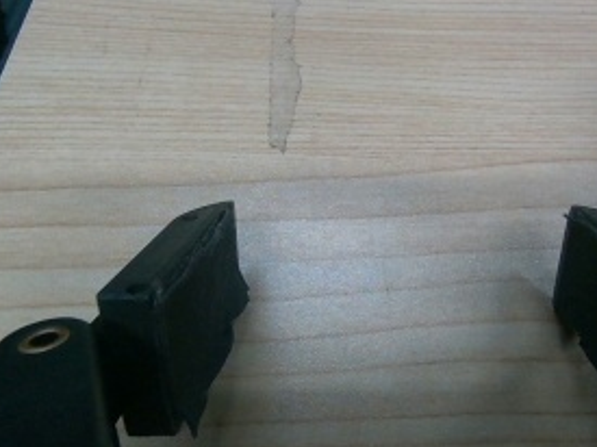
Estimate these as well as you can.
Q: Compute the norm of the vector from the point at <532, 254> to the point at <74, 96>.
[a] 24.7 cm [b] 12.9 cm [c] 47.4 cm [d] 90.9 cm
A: b
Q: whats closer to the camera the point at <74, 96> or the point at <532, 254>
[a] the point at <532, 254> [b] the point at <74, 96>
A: a
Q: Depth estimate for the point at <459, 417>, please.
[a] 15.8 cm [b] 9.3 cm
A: b
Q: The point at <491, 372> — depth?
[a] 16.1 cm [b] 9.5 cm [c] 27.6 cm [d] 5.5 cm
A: b
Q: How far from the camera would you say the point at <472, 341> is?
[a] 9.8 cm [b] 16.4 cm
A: a
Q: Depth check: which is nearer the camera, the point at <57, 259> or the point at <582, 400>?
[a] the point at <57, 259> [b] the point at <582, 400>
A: b
